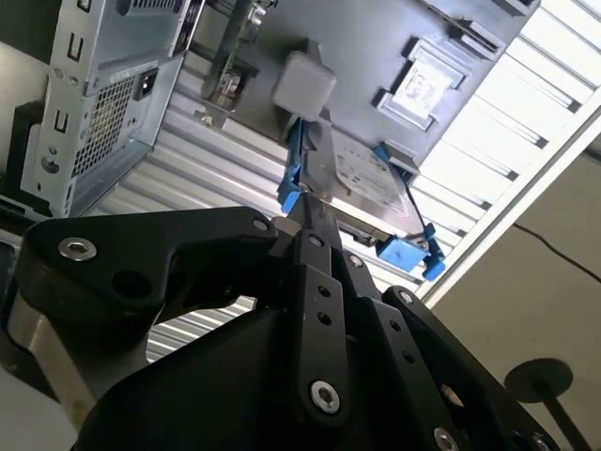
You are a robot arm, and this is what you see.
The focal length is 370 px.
Compare the spot at (415, 262) with the spot at (513, 171): which one is closer to the camera?
A. the spot at (415, 262) B. the spot at (513, 171)
=> A
If you measured from the camera, would the spot at (18, 301) or the spot at (512, 124) be closer?
A. the spot at (512, 124) B. the spot at (18, 301)
=> B
Is the spot at (576, 173) nearer to the point the photo was taken from than the spot at (321, 48)?
A. Yes B. No
=> B
depth of the spot at (276, 123)
A. 34.7 centimeters B. 15.9 centimeters
=> A
Measure the spot at (18, 301) to the spot at (576, 173), straight line.
A. 337.7 centimeters B. 155.0 centimeters
=> B
Checking: how far is the spot at (276, 123) from the spot at (512, 124)?
A. 22.4 centimeters B. 13.2 centimeters
=> A
